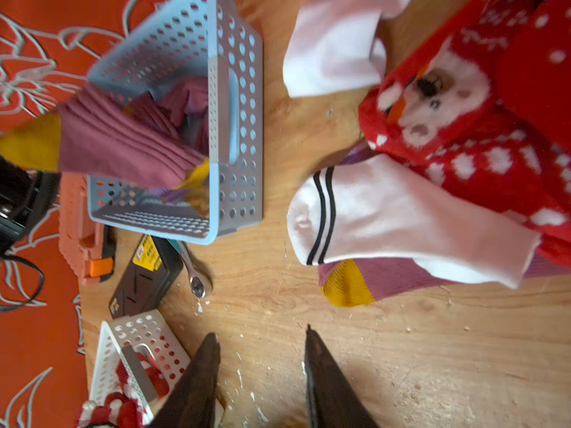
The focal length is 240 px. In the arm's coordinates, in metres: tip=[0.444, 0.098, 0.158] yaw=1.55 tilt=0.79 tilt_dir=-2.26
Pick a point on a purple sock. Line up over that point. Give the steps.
Purple sock: at (346, 284)
Where the gripper would land: (364, 272)
Error right in the image ≈ -0.014 m
Error up in the image ≈ -0.010 m
Image right, in the arm's axes = (cos(yaw), sin(yaw)) = (cos(1.55), sin(1.55)) = (0.021, 1.000)
Image up, in the arm's axes = (-sin(yaw), cos(yaw)) = (-1.000, 0.021)
Move = error right × image right + error up × image up = -0.014 × (0.021, 1.000) + (-0.010) × (-1.000, 0.021) = (0.010, -0.014) m
Target = tip + move = (0.444, 0.098) + (0.010, -0.014) = (0.454, 0.084) m
Distance to move = √(0.010² + (-0.014)²) = 0.017 m
Lined up before the move (within 0.02 m)? 0.017 < 0.02, so yes
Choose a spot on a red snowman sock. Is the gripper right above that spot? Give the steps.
Red snowman sock: at (465, 111)
Where the gripper would land: (364, 272)
Error right in the image ≈ 0.063 m
Error up in the image ≈ 0.102 m
Image right, in the arm's axes = (cos(yaw), sin(yaw)) = (cos(1.55), sin(1.55)) = (0.021, 1.000)
Image up, in the arm's axes = (-sin(yaw), cos(yaw)) = (-1.000, 0.021)
Move = error right × image right + error up × image up = 0.063 × (0.021, 1.000) + 0.102 × (-1.000, 0.021) = (-0.101, 0.065) m
Target = tip + move = (0.444, 0.098) + (-0.101, 0.065) = (0.343, 0.163) m
Distance to move = √((-0.101)² + 0.065²) = 0.120 m
Lined up (within 0.02 m)? 0.120 ≥ 0.02, so no
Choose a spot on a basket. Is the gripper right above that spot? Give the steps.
Basket: at (235, 208)
Where the gripper would land: (364, 272)
Error right in the image ≈ -0.101 m
Error up in the image ≈ 0.051 m
Image right, in the arm's axes = (cos(yaw), sin(yaw)) = (cos(1.55), sin(1.55)) = (0.021, 1.000)
Image up, in the arm's axes = (-sin(yaw), cos(yaw)) = (-1.000, 0.021)
Move = error right × image right + error up × image up = -0.101 × (0.021, 1.000) + 0.051 × (-1.000, 0.021) = (-0.053, -0.100) m
Target = tip + move = (0.444, 0.098) + (-0.053, -0.100) = (0.391, -0.002) m
Distance to move = √((-0.053)² + (-0.100)²) = 0.113 m
Lined up (within 0.02 m)? 0.113 ≥ 0.02, so no
